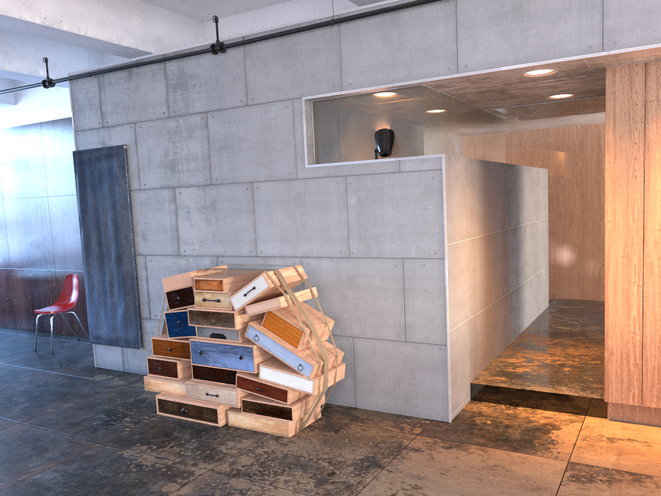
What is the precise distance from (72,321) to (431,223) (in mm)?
6348

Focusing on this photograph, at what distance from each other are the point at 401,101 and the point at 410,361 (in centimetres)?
213

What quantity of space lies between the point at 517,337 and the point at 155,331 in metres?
4.05

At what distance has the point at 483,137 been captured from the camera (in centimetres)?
602

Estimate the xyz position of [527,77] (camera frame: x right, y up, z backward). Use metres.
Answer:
(1.34, 1.43, -4.45)

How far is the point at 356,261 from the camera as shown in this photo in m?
4.88

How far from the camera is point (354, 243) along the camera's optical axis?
16.0 feet

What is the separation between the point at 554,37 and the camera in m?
3.93

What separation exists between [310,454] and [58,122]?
652 centimetres

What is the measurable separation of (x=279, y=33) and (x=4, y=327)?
24.4 feet

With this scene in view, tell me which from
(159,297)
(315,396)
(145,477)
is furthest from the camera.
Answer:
(159,297)

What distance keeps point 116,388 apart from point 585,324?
5483 mm

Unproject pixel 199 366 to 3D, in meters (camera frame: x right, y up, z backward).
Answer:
(-1.35, -0.92, -4.95)

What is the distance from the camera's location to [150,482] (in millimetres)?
3840

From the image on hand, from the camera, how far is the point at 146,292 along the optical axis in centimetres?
618

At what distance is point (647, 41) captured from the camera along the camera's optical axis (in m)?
3.67

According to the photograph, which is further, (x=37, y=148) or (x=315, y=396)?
(x=37, y=148)

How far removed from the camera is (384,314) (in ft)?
15.8

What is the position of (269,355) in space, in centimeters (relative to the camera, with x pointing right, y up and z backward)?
(-71, -79, -475)

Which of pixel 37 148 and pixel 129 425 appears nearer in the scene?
pixel 129 425

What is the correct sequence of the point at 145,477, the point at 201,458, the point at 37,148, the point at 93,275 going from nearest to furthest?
the point at 145,477 < the point at 201,458 < the point at 93,275 < the point at 37,148

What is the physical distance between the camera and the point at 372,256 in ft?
15.8

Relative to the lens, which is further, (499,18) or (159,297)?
(159,297)
